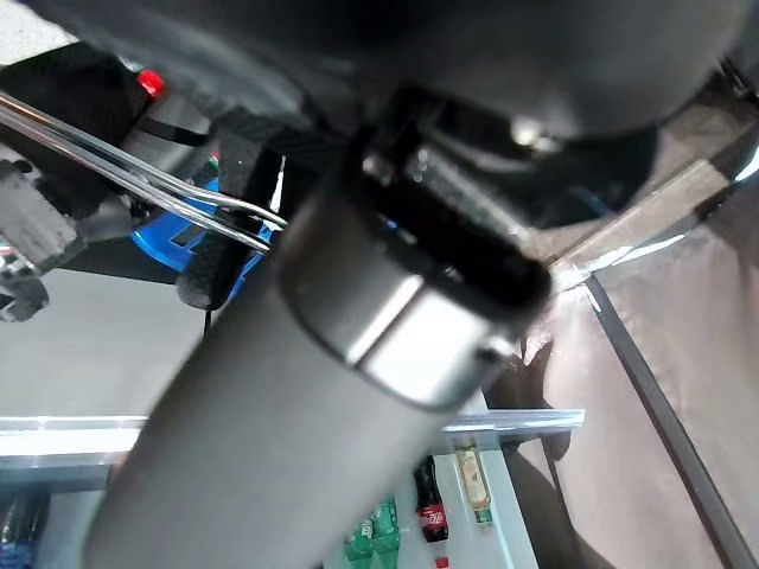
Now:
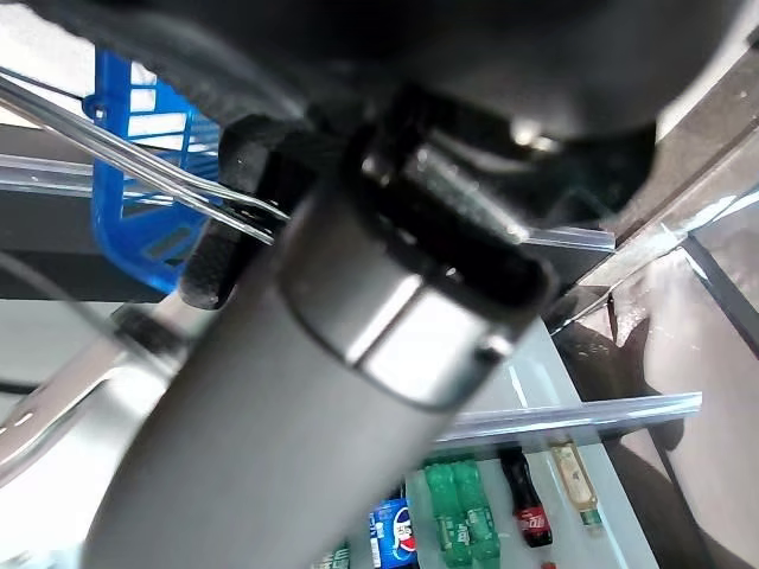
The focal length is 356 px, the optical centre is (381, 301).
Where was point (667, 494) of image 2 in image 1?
[550, 499]
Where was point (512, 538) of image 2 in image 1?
[412, 533]
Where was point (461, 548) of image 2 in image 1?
[364, 541]
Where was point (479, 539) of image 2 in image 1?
[381, 533]
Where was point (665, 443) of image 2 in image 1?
[554, 454]
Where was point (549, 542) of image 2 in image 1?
[445, 538]
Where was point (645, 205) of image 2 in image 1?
[560, 243]
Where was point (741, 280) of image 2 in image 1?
[627, 318]
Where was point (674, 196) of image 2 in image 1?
[583, 239]
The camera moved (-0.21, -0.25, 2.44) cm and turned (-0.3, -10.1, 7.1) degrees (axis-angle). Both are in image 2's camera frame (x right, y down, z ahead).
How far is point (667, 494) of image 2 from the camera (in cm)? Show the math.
In image 1: (550, 499)
Lens distortion: small
With the camera's turn undone = (550, 499) rotated by (0.3, 10.1, -7.1) degrees = (661, 490)
Disparity in x = 661 - 667 = -6 px, too small to triangulate
Depth by eye ≈ 91.8 cm
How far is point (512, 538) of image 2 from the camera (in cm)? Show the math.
In image 1: (412, 533)
Lens distortion: small
With the camera's turn undone = (412, 533) rotated by (0.3, 10.1, -7.1) degrees = (506, 530)
Disparity in y = 530 - 538 = -8 px, too small to triangulate
Depth by eye ≈ 71.0 cm
